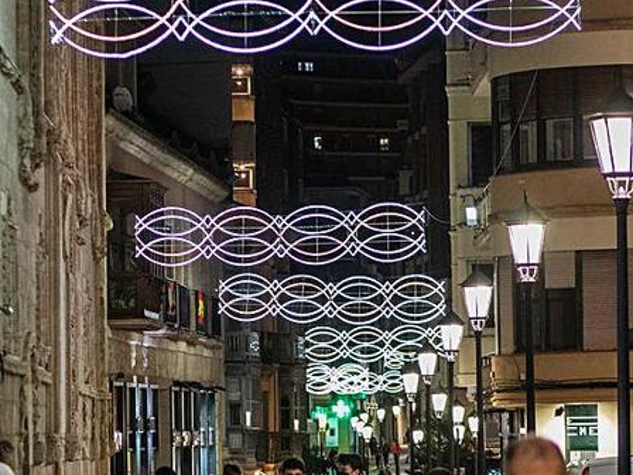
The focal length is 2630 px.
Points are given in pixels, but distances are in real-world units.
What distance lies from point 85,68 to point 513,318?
14267 millimetres

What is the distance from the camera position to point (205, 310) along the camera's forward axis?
71073 mm

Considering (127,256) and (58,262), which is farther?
(127,256)

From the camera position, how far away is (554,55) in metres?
51.3

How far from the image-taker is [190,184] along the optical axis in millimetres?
73088

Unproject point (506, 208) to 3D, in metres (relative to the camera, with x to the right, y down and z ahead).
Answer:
(3.81, -0.58, 52.82)

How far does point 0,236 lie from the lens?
32567 mm

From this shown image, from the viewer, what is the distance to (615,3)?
5084 cm

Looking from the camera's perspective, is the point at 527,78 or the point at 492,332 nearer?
the point at 527,78

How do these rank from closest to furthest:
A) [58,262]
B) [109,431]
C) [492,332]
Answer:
[58,262] → [109,431] → [492,332]

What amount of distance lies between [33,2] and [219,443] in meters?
43.7

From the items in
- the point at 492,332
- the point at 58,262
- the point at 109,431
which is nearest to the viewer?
the point at 58,262

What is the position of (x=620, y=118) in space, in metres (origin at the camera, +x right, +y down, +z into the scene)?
(2.58, -1.01, 22.35)

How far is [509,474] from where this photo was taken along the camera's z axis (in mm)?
8171

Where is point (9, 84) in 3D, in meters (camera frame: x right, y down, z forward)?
(-3.91, -1.95, 33.52)

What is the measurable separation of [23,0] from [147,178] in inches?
1119

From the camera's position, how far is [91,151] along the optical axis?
4689 centimetres

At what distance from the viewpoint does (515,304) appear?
56432 millimetres

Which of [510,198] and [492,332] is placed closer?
[510,198]

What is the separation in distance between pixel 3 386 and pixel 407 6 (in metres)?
7.21

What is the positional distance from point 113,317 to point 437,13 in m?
24.0

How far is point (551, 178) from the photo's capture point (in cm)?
5181

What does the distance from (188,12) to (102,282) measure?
2048cm
